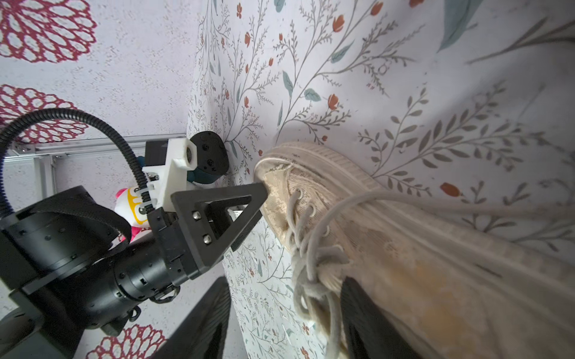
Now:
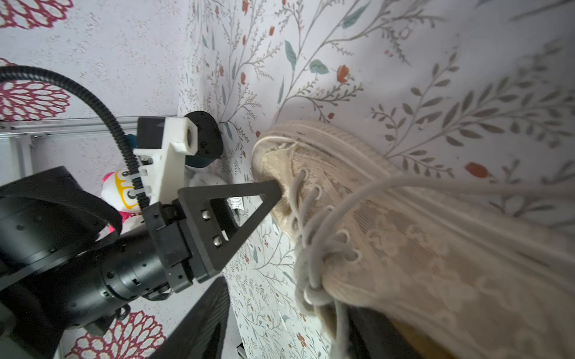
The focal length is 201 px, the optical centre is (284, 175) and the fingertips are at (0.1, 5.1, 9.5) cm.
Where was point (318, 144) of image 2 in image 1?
[311, 166]
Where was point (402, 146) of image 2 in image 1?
[386, 167]
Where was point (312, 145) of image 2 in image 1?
[305, 167]
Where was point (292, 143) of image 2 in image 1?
[288, 164]
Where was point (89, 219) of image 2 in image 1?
[103, 229]
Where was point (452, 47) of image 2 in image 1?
[421, 83]
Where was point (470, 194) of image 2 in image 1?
[446, 211]
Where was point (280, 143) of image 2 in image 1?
[278, 164]
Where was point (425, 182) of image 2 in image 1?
[405, 198]
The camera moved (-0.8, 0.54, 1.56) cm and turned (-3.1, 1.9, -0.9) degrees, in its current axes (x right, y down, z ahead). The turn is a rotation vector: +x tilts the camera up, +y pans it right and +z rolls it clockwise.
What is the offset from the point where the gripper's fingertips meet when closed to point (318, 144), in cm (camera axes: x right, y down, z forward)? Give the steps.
Same point in image 1: (311, 166)
Lens distortion: small
With the camera's turn undone = (311, 166) rotated by (3.1, -1.9, 0.9) degrees = (305, 155)
Disparity in x = 305 − 318 = -13 px
Pixels from centre = 305 − 284 = 21 px
Depth = (focal length × move right − pixels from centre × move ahead) ÷ disparity = (201 × (-0.8) − 21 × 1.56) ÷ (-13) = (-160.8 − 32.76) ÷ (-13) = -193.56 ÷ (-13) = 14.9 cm
Right of the camera ≈ 2.5 cm
Down from the camera ≈ -2.1 cm
From the fingertips = (right, down, depth) − fingertips = (2.5, -2.1, 14.9) − (0.1, 5.1, 9.5) = (2.4, -7.2, 5.4) cm
Would closing now pinch that exact spot? no
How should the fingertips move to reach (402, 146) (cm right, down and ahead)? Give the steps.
Same point in image 1: (386, 167)
Lens distortion: small
With the camera's turn undone = (386, 167) rotated by (3.1, -1.9, 0.9) degrees = (378, 158)
Disparity in x = 378 − 402 = -24 px
Pixels from centre = 378 − 284 = 94 px
Depth = (focal length × move right − pixels from centre × move ahead) ÷ disparity = (201 × (-0.8) − 94 × 1.56) ÷ (-24) = (-160.8 − 146.64) ÷ (-24) = -307.44 ÷ (-24) = 12.8 cm
Right of the camera = (x − centre x) × depth ÷ focal length = (402 − 284) × 12.8 ÷ 201 = 7.5 cm
Down from the camera = (y − centre y) × depth ÷ focal length = (146 − 175) × 12.8 ÷ 201 = -1.8 cm
From the fingertips = (right, down, depth) − fingertips = (7.5, -1.8, 12.8) − (0.1, 5.1, 9.5) = (7.4, -6.9, 3.3) cm
Would closing now pinch that exact spot? no
